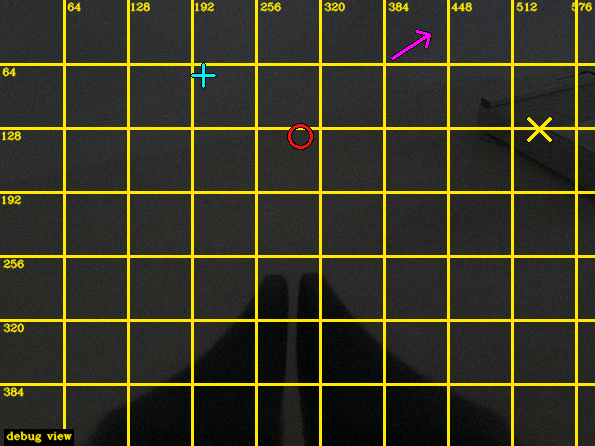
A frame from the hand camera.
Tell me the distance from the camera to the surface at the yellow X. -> The z-distance from the camera to the surface at the yellow X is 50.4 centimetres.
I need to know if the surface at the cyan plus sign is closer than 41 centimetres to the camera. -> No
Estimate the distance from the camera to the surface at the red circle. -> The surface at the red circle lies at roughly 65.8 centimetres from the camera.
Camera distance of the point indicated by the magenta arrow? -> The point indicated by the magenta arrow sits 66.7 centimetres from the camera.
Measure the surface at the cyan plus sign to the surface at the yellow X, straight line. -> The vector from the surface at the cyan plus sign to the surface at the yellow X has a length of 42.4 centimetres.
